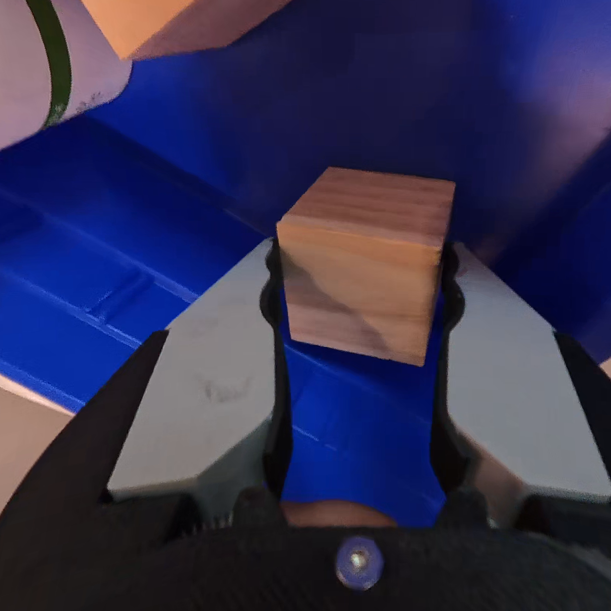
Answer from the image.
Estimate depth: the spot at (x=564, y=268). Report lengths in centimetres. Use a full sentence.
By my estimate, the spot at (x=564, y=268) is 12.9 cm from the camera.

Is distance camera to the spot at (x=574, y=161) smaller than 27 cm? Yes or no?
Yes.

What is the distance between the spot at (x=128, y=244) and the spot at (x=51, y=506), measured point to point in centimetres? Use a full sentence.
The spot at (x=128, y=244) and the spot at (x=51, y=506) are 12.1 cm apart.

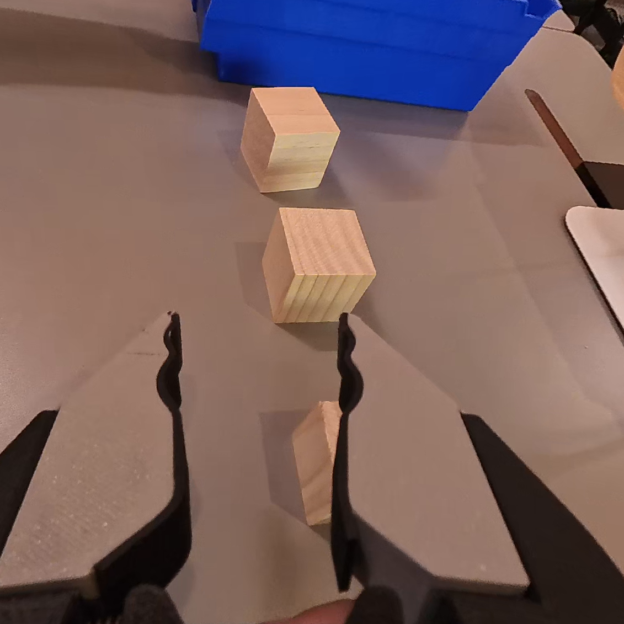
Estimate depth: the spot at (x=504, y=398). Report lengths in centimetres. Use a full sentence.
By my estimate, the spot at (x=504, y=398) is 31.2 cm from the camera.

Is distance camera to the spot at (x=232, y=174) smaller than 59 cm? Yes or no?
Yes.

What is the distance between the spot at (x=260, y=512) and the spot at (x=132, y=563), measured point to point in centimetres? Use a full sentence.
The spot at (x=260, y=512) and the spot at (x=132, y=563) are 17.4 cm apart.

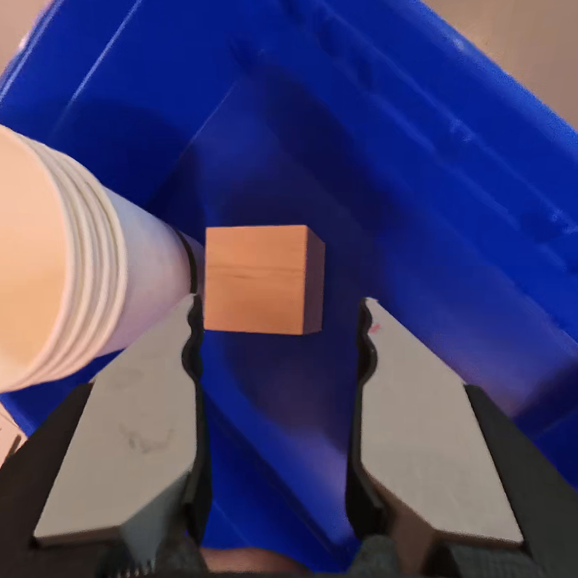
Estimate depth: the spot at (x=438, y=284). Report lengths in centimetres. Use a full sentence.
By my estimate, the spot at (x=438, y=284) is 21.7 cm from the camera.

Is distance camera to the spot at (x=429, y=141) smaller than 36 cm? Yes or no?
Yes.

What is the distance between the spot at (x=358, y=95) and the spot at (x=139, y=425), measured point to point in centimetres? Use a full sentence.
The spot at (x=358, y=95) and the spot at (x=139, y=425) are 17.6 cm apart.

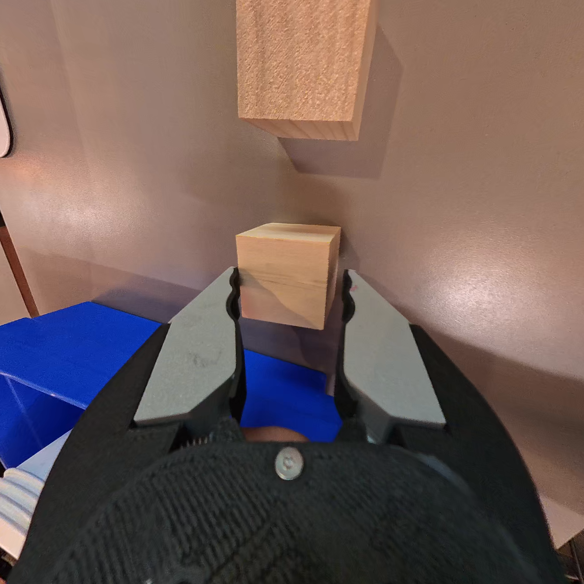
Estimate depth: the spot at (x=436, y=328). Report lengths in centimetres. Use a full sentence.
By my estimate, the spot at (x=436, y=328) is 17.0 cm from the camera.

Is distance camera to the spot at (x=90, y=389) smaller than 7 cm? Yes or no?
No.

What is the distance between the spot at (x=437, y=552) and the spot at (x=457, y=126), measured point to point in centimetres? Use a full sentence.
The spot at (x=437, y=552) and the spot at (x=457, y=126) are 16.7 cm apart.

